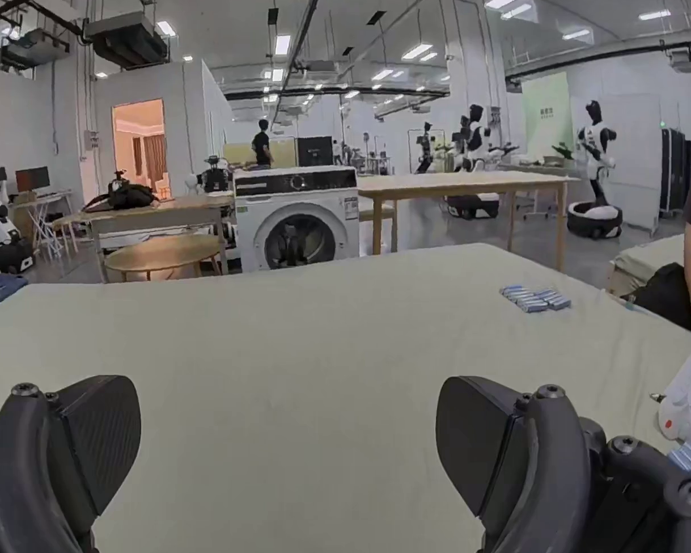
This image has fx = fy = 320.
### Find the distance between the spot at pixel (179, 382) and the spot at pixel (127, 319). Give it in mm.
316 millimeters

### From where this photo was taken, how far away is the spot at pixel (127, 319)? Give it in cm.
64.5 centimeters

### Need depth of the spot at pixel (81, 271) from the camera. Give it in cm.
256.3 centimeters

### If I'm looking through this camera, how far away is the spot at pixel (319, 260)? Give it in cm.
164.7 centimeters

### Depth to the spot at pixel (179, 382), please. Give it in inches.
18.1 inches

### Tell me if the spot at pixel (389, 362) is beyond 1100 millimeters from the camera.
nope

